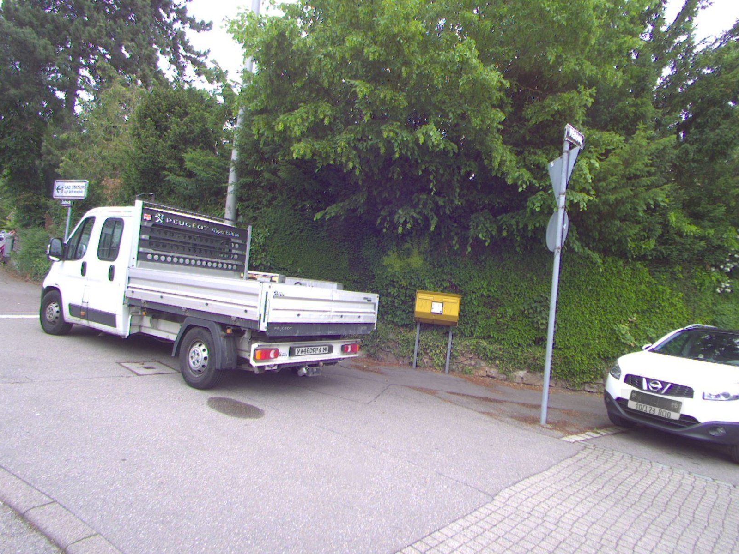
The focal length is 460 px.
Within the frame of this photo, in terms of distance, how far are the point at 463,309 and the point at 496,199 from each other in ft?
6.97

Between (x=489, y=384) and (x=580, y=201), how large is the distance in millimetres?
3605

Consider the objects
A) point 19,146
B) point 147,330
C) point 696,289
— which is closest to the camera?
point 147,330

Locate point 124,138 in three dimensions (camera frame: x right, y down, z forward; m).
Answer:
(-6.84, -3.72, 13.23)

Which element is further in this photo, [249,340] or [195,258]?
[195,258]

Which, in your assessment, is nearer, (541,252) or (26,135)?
(541,252)

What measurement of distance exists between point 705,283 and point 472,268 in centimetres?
493

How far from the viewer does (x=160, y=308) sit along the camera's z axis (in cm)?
600

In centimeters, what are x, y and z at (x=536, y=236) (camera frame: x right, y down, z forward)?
(317, -74, 854)

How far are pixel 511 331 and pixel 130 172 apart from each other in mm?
9904

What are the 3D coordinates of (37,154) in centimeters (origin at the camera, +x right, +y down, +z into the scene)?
(-1175, -417, 1692)

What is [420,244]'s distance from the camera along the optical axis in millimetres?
8989

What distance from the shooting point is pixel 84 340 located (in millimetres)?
7815

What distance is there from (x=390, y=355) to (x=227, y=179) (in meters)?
5.19

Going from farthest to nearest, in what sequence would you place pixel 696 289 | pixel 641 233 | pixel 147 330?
pixel 696 289 > pixel 641 233 > pixel 147 330

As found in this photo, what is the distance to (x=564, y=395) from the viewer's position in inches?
330

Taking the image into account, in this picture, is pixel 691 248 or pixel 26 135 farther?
pixel 26 135

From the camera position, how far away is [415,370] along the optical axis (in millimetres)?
8743

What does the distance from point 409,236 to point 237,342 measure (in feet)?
14.5

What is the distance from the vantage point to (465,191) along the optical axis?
8179mm

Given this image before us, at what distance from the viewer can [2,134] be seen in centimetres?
1690

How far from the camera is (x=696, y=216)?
29.9ft

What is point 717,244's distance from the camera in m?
8.78
